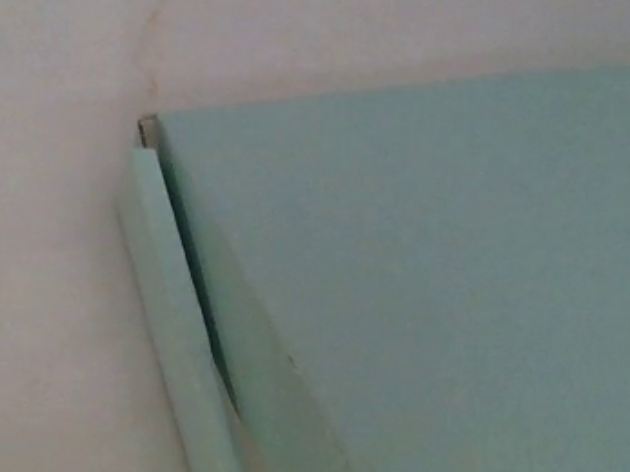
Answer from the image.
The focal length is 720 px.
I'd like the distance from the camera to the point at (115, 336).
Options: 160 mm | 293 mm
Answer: 160 mm
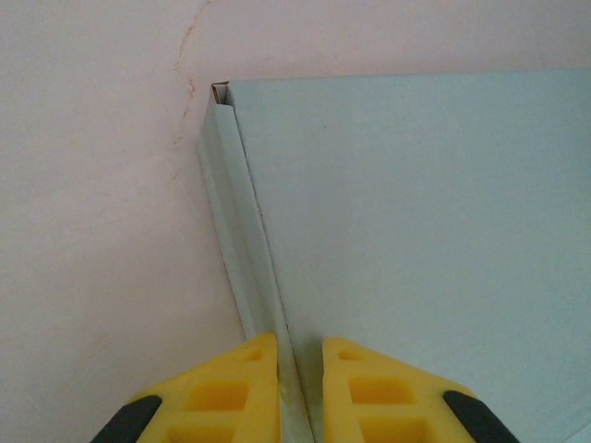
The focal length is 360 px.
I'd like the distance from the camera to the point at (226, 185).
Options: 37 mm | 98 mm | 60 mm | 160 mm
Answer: 98 mm
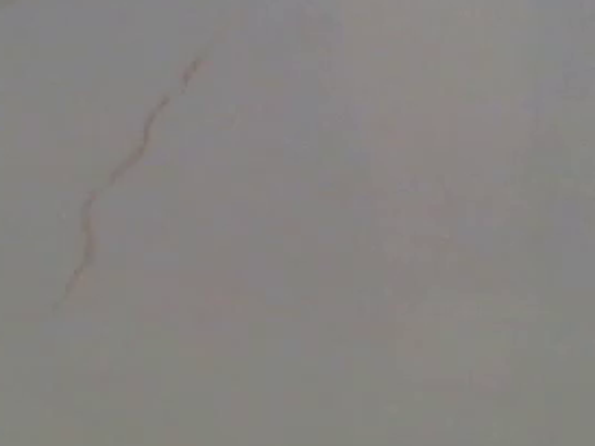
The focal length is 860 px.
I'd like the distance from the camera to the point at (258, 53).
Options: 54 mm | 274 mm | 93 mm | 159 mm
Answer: 274 mm
